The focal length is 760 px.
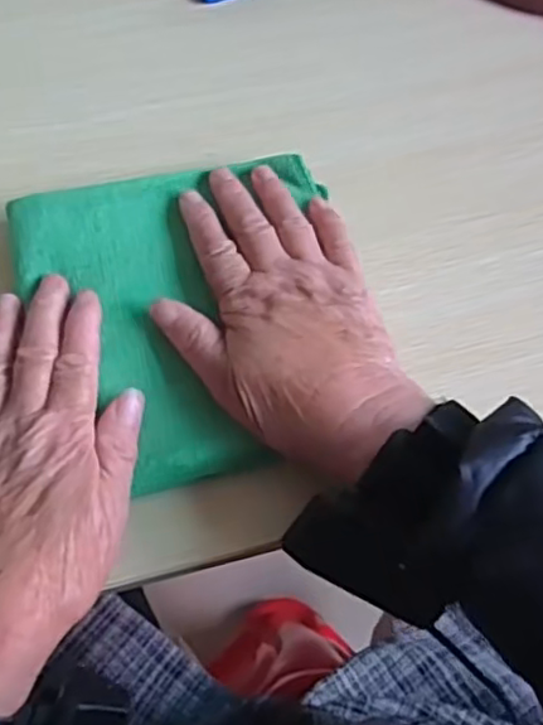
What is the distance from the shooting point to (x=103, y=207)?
0.399 m

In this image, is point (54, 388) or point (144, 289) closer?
point (54, 388)

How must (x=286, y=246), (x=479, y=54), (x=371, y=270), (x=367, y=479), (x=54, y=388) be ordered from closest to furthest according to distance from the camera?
(x=367, y=479) < (x=54, y=388) < (x=286, y=246) < (x=371, y=270) < (x=479, y=54)

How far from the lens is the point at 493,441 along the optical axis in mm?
290

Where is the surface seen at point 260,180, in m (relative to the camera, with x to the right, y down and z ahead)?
(-0.006, -0.099, 0.409)

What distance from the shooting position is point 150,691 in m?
0.502

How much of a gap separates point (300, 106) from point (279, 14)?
0.073 m

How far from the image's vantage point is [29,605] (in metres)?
0.303

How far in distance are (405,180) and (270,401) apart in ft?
0.612

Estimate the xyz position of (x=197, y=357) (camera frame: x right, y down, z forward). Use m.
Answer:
(-0.035, -0.003, 0.357)

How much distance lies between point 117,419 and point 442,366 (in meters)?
0.168

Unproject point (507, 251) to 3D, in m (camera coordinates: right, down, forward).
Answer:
(0.134, -0.063, 0.429)

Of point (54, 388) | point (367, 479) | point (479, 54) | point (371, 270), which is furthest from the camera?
point (479, 54)

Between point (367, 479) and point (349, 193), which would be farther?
point (349, 193)

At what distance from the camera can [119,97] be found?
1.510 ft

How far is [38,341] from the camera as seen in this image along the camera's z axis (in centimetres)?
35.9

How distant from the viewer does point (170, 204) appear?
15.90 inches

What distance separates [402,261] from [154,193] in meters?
0.143

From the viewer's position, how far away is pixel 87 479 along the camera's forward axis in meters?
0.326

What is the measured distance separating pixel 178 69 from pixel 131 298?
6.86 inches

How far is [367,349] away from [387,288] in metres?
0.080

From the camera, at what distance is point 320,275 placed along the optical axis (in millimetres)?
372

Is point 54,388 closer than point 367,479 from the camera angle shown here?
No
